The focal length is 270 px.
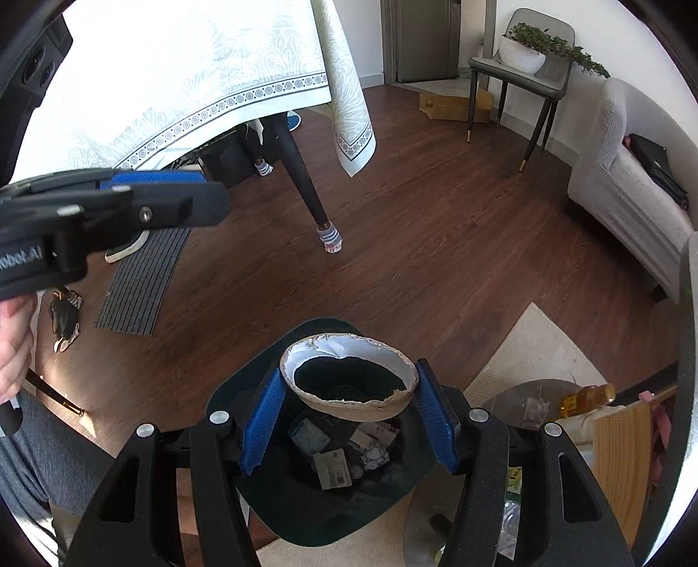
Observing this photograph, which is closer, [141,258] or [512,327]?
[512,327]

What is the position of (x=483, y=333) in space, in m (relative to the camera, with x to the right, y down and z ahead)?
(0.318, 0.094, 0.572)

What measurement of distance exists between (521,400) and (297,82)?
1.973ft

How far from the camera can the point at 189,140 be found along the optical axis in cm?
26.6

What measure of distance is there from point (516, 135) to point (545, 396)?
4.784 feet

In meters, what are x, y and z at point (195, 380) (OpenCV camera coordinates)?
(-0.380, 0.214, 0.565)

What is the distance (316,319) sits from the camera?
0.308m

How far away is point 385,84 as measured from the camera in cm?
161.6

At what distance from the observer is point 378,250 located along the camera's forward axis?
2.368 feet

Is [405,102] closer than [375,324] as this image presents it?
No

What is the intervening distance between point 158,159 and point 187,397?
1.776 feet

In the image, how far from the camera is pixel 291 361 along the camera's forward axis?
11.6 cm

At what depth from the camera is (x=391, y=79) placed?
1.593 metres

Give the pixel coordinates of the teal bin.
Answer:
[279, 519]

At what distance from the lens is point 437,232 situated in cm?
74.3

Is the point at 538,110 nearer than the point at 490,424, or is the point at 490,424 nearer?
the point at 490,424

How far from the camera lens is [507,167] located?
3.032 feet

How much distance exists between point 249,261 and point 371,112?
1.152 m
